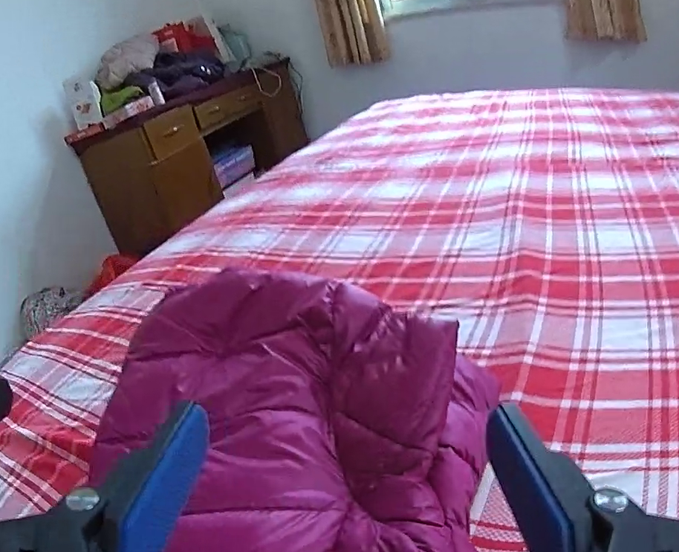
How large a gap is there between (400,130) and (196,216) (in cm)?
108.9

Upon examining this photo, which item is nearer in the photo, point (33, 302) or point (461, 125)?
point (461, 125)

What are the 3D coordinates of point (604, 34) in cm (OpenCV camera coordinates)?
(104.9, -96.9, 140.5)

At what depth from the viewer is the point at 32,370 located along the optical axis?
0.450 meters

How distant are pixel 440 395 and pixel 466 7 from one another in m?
2.013

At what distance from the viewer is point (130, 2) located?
180.0cm

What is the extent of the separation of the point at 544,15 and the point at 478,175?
1504mm

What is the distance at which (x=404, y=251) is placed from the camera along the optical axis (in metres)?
0.500

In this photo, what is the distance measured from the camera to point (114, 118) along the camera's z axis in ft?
4.967

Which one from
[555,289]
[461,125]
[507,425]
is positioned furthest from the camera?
[461,125]

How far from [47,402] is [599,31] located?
2.010 metres

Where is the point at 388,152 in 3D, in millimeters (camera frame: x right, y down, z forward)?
(94, -236, 843)

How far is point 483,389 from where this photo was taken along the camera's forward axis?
26.9 cm

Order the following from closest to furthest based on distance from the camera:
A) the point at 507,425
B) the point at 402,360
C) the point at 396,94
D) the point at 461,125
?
the point at 507,425, the point at 402,360, the point at 461,125, the point at 396,94

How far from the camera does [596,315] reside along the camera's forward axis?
0.332m

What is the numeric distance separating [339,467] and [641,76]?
2036 mm

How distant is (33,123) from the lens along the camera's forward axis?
59.62 inches

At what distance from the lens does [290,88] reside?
2242 millimetres

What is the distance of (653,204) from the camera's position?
0.452 meters

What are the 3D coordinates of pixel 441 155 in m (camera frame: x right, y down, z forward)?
(0.177, -0.209, 0.760)

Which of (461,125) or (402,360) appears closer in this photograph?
(402,360)

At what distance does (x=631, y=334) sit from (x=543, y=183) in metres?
0.321

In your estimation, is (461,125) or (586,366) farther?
(461,125)
